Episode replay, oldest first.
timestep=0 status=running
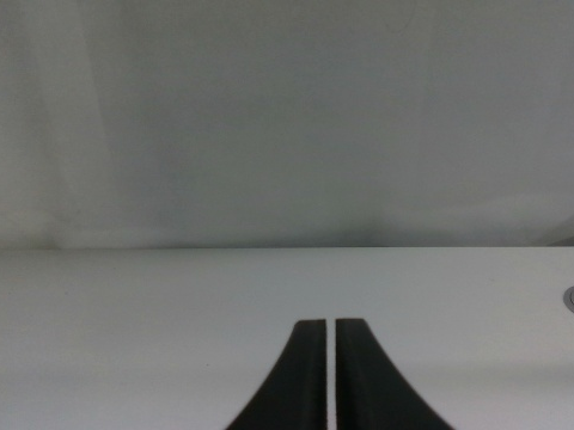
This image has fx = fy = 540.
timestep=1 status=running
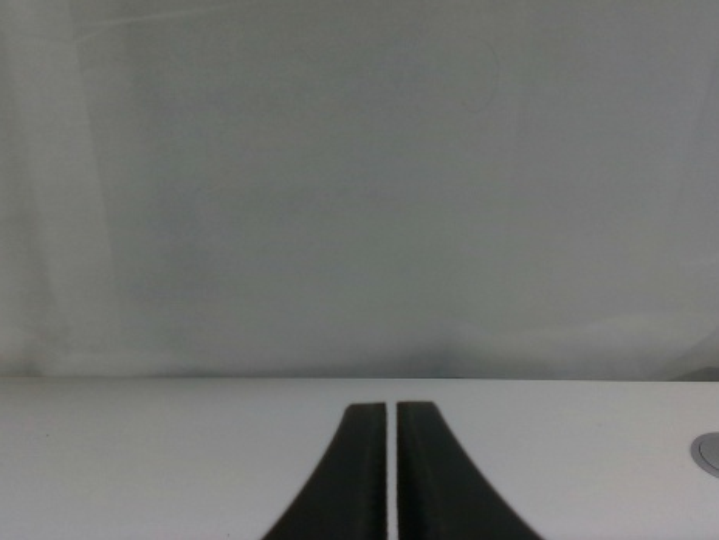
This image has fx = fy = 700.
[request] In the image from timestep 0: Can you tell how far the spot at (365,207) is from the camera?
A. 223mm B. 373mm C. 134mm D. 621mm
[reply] D
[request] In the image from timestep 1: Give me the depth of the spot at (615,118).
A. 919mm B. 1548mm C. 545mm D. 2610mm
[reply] C
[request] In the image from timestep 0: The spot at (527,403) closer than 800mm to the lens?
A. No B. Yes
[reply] B
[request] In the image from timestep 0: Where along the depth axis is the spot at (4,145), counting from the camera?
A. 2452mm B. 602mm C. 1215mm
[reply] B
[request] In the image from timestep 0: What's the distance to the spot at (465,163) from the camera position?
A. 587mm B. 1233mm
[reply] A
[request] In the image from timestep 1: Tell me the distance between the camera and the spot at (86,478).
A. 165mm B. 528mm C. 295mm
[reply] B
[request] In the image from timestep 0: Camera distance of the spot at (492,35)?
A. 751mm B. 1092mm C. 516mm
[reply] C
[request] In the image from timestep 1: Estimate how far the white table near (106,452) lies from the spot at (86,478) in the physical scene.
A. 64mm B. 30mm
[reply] B
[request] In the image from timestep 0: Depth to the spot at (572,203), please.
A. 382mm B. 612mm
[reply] B
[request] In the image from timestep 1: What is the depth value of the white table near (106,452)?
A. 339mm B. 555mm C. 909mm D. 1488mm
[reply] B
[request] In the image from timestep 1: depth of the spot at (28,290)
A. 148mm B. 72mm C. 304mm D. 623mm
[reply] D
